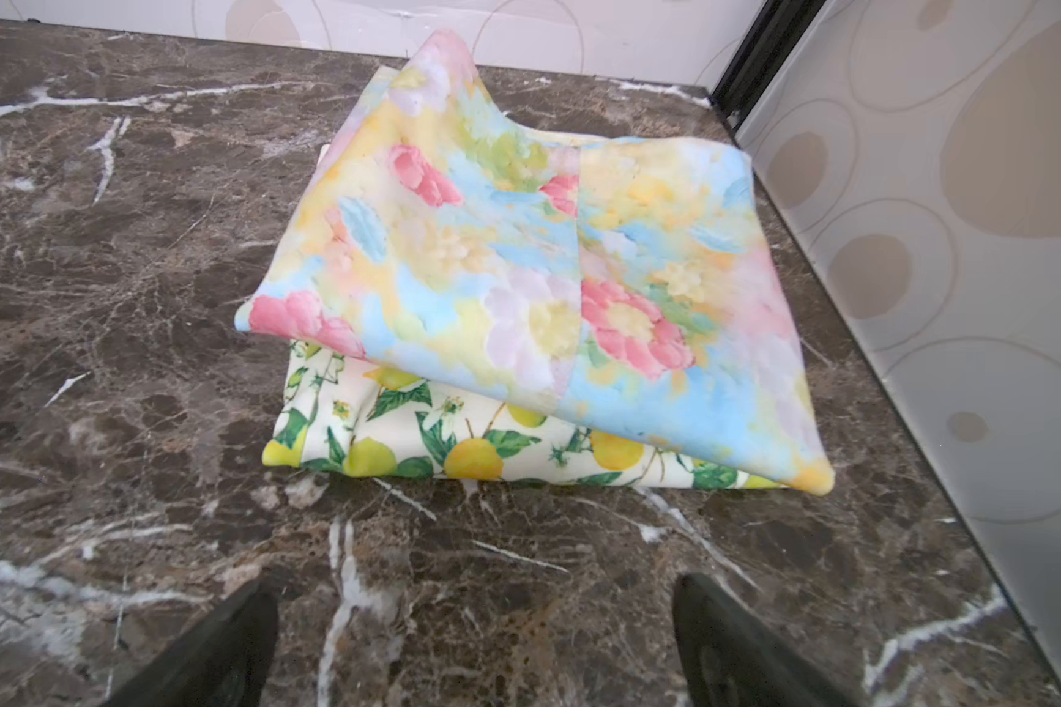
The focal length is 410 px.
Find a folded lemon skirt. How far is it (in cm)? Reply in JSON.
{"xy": [461, 445], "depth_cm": 15.6}
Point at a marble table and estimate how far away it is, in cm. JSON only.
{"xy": [79, 318], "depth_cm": 18.6}
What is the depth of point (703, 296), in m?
0.178
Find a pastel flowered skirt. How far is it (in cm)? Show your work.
Pixel: (524, 266)
Endpoints: (315, 172), (791, 317)
Span in pixels = √((791 - 315)² + (317 - 172)²) = 498 px
True span ≈ 20.5 cm
Depth = focal length · true span / span in pixels = 410 · 20.5 / 498 = 16.9 cm
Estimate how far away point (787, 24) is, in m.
0.342
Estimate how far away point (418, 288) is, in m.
0.141
